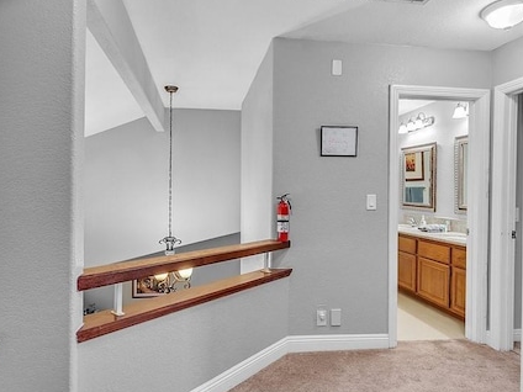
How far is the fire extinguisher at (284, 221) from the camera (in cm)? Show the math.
Opposite edges: (283, 194), (283, 242)
Real size ≈ 33.9 cm
Size in pixels = 242 - 194 = 48 px
Focal length ≈ 420 px
Distance = focal length * real size / size in pixels = 420 * 33.9 / 48 = 296.6 cm
